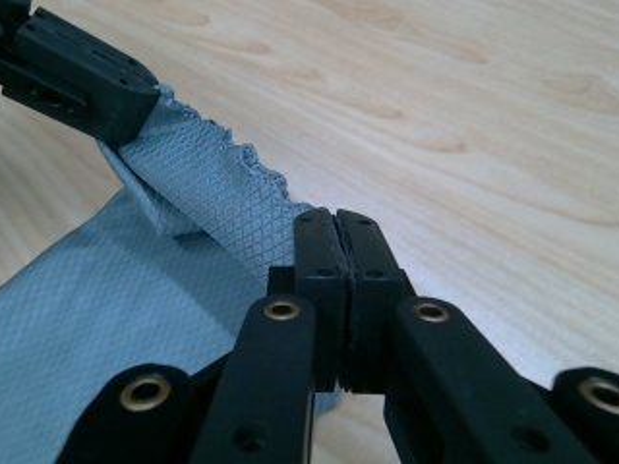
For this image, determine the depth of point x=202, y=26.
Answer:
Roughly 24.5cm from the viewpoint.
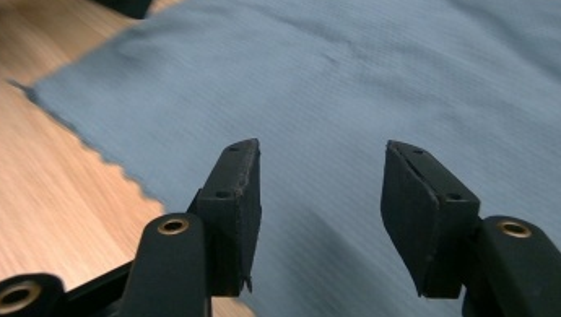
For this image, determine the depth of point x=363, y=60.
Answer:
Roughly 17.8cm from the viewpoint.
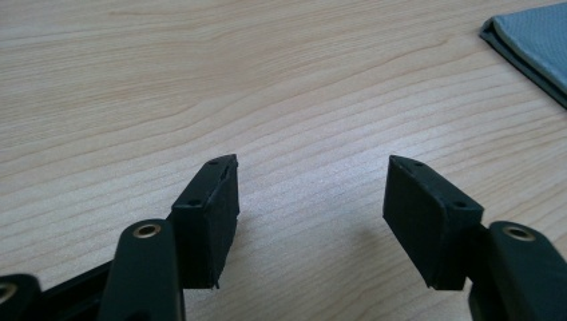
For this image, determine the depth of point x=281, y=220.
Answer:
Roughly 11.4cm from the viewpoint.
